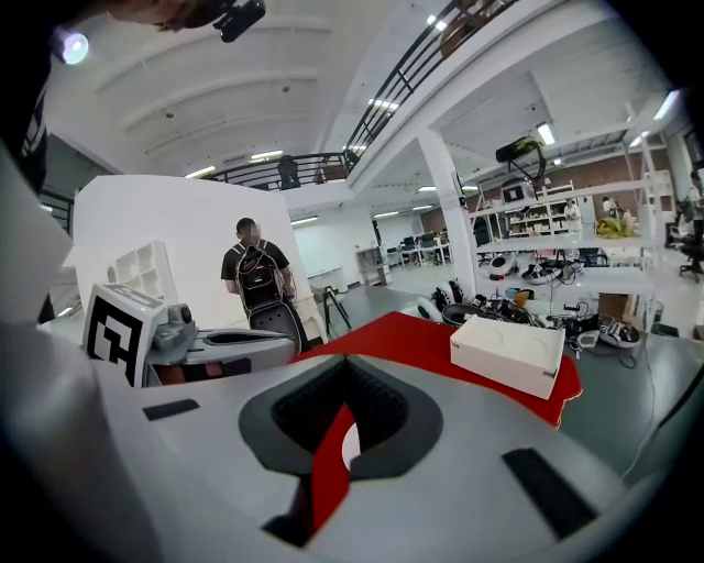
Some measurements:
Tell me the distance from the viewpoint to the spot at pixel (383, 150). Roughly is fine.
about 235 centimeters
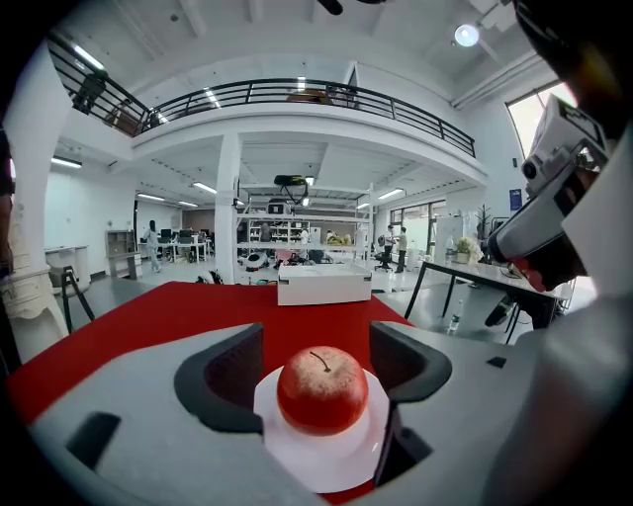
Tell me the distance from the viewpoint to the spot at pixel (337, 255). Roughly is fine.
about 306 centimeters
